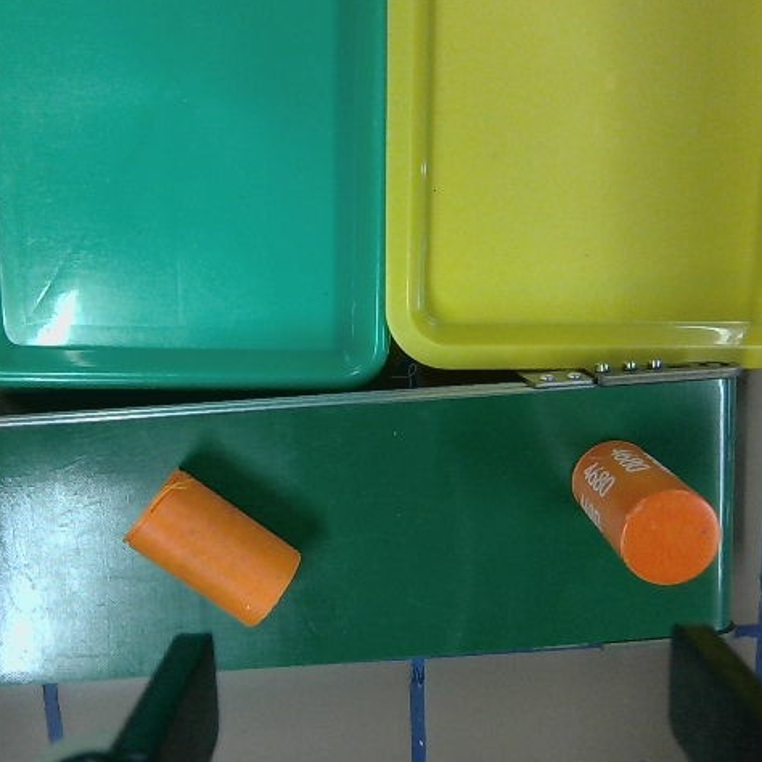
How far ahead along the tool axis is the green tray at (159, 159) from the TCP?
A: 0.525m B: 0.294m
-> B
Is the gripper going to be short of the yellow tray at (616, 163) even after moving 0.4m in the direction it points?
A: Yes B: No
-> B
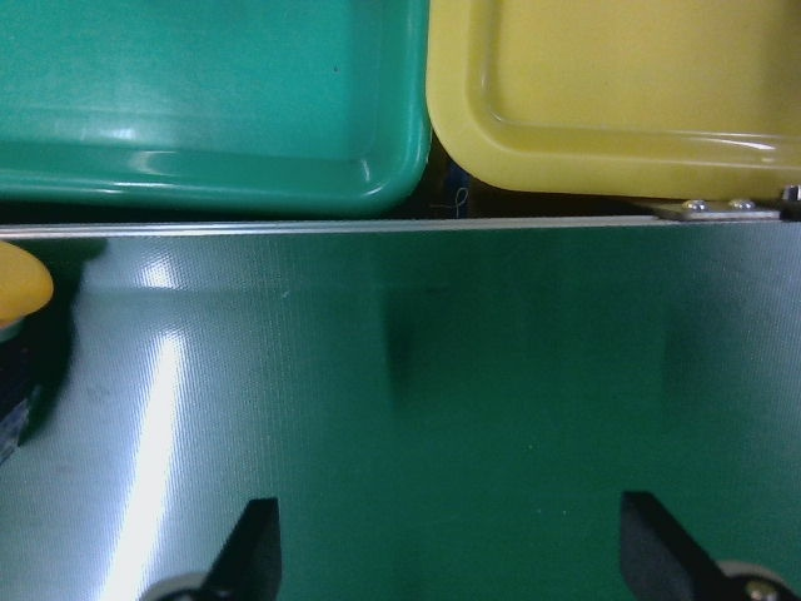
How far ahead along the tool axis is the yellow button at (26, 282) from the TCP? Use meters.
-> 0.015m
Is the gripper going to be short of the yellow tray at (585, 97) even after moving 0.2m in the direction it points?
A: Yes B: No
-> B
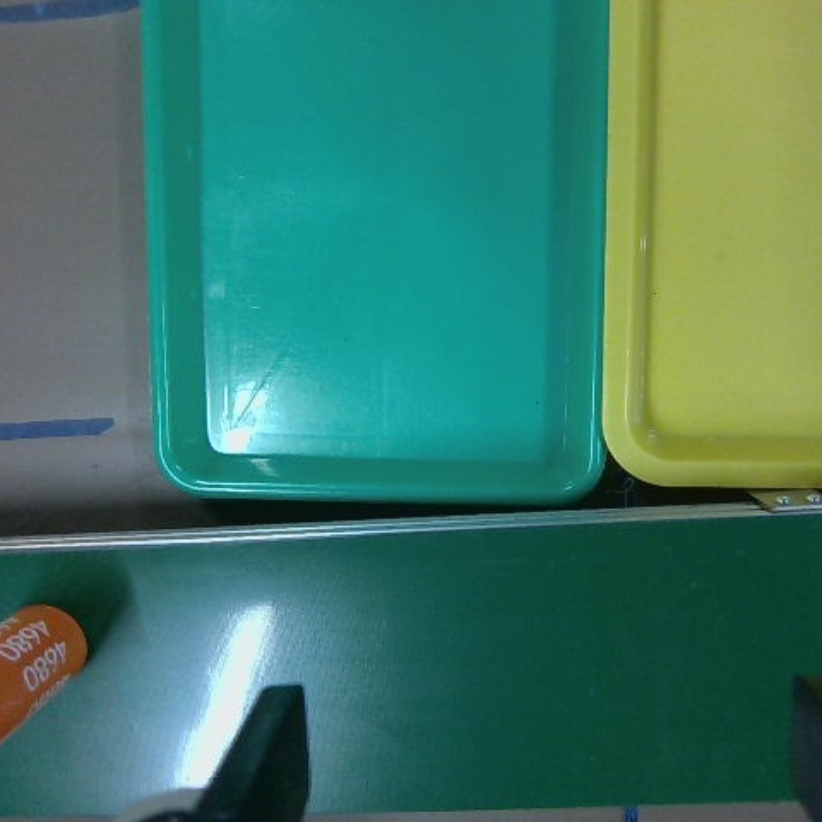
How far ahead along the tool axis is the yellow tray at (817, 187) from the TCP?
A: 0.151m B: 1.088m C: 0.292m D: 0.564m
-> C
Is the gripper going to be short of the green tray at (375, 170) even after moving 0.45m in the direction it points?
A: No B: Yes
-> A
